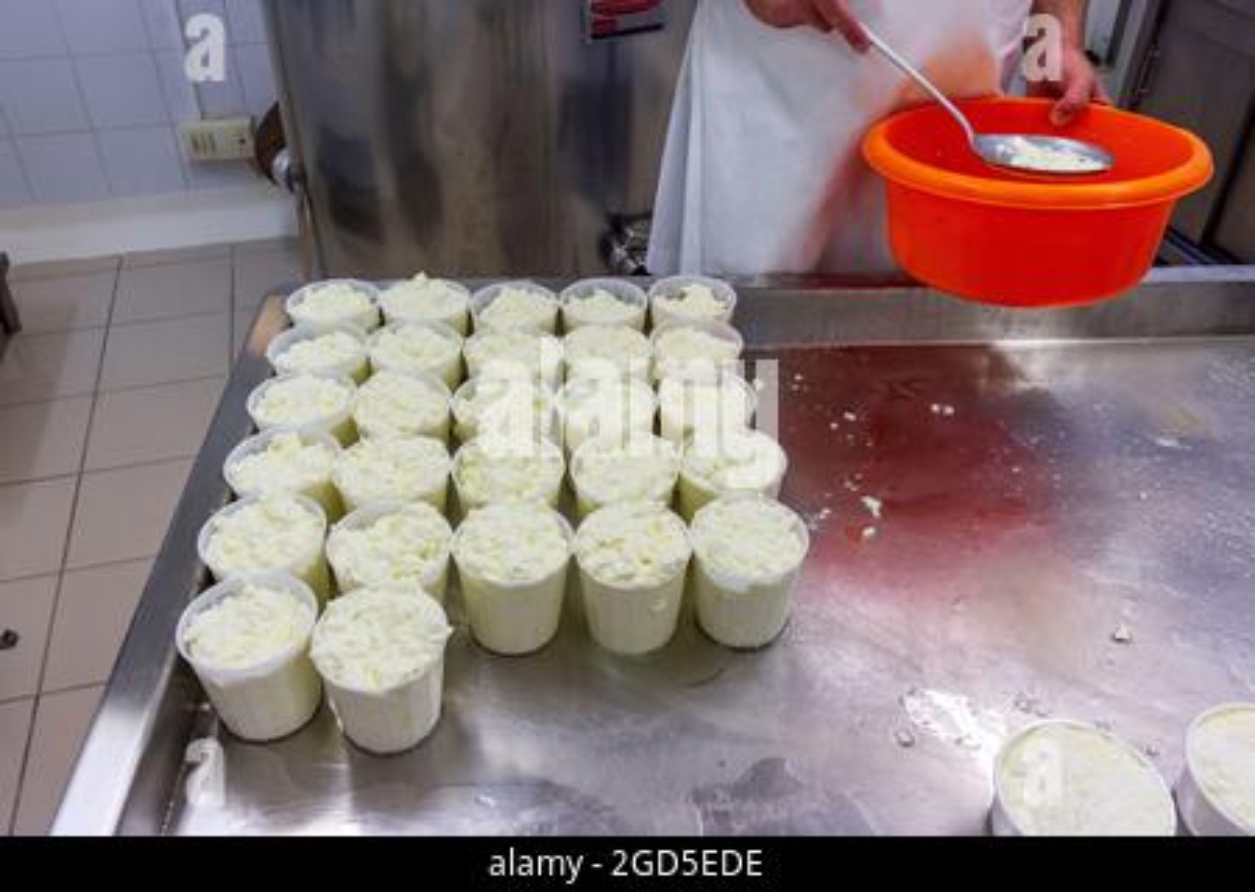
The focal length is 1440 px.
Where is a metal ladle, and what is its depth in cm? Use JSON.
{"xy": [1010, 143], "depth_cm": 153.2}
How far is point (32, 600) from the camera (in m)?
2.12
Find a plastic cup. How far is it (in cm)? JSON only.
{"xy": [266, 681], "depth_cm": 118.7}
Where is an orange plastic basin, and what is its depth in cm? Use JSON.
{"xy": [1027, 210], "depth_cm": 137.1}
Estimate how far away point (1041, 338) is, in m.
1.70
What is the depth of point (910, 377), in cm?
164.1
